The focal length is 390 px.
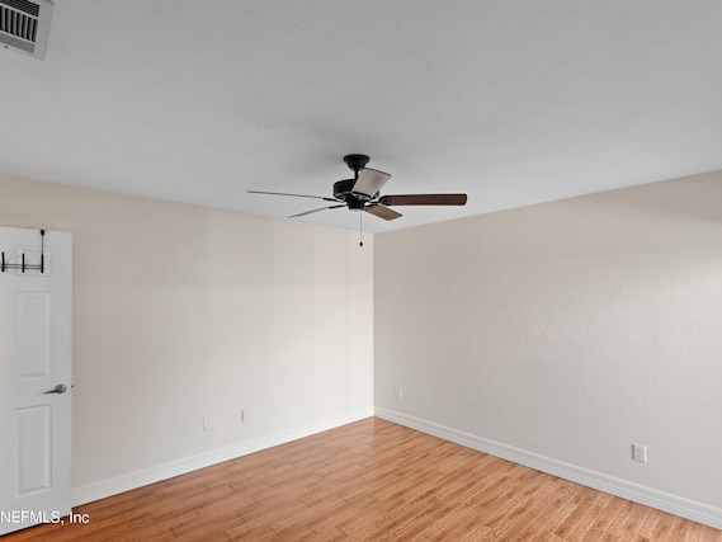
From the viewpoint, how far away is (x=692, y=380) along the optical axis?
287 cm

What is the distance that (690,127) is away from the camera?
208cm

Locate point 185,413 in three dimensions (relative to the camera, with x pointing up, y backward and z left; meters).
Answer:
(-1.31, -3.57, 1.62)

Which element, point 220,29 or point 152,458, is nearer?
point 220,29

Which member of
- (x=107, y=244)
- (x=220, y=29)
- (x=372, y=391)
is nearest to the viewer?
(x=220, y=29)

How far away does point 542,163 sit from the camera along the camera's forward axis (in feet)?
8.56

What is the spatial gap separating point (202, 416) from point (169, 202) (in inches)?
80.3

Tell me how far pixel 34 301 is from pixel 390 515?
3.01 metres

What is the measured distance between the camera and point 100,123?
1.97 m

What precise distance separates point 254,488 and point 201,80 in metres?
3.09

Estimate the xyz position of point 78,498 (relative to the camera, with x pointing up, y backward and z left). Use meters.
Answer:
(-1.73, -2.93, 2.16)

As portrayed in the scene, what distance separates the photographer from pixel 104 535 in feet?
8.46

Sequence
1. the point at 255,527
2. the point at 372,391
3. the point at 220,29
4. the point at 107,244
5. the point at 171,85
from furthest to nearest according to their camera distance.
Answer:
the point at 372,391 → the point at 107,244 → the point at 255,527 → the point at 171,85 → the point at 220,29

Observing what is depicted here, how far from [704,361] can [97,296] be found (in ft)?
15.2

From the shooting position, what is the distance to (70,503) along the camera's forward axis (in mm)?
2827

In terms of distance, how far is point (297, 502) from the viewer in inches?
119

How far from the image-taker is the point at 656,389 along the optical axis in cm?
302

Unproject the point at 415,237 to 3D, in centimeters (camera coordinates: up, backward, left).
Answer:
(41, -482, -67)

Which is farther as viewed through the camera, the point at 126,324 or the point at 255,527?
the point at 126,324

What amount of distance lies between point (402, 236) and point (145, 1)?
401 centimetres

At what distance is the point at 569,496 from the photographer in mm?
3135

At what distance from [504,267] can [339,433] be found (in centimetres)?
264

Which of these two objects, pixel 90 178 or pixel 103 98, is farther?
pixel 90 178
